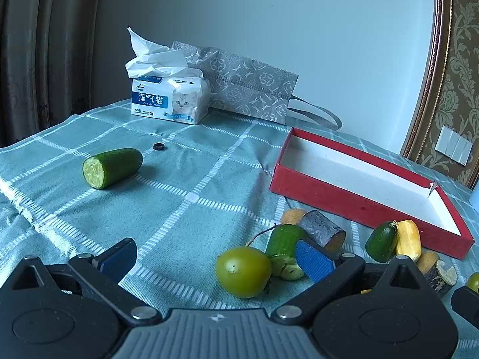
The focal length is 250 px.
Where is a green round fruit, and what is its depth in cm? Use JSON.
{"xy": [242, 268], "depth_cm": 14.3}
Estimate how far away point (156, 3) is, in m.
0.726
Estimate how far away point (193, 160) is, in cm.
31.4
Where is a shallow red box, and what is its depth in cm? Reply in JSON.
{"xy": [338, 164], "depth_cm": 38.7}
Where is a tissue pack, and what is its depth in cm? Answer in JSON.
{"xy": [169, 98], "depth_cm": 40.4}
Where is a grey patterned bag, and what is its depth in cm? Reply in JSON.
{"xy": [248, 86], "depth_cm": 50.3}
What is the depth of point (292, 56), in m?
0.698
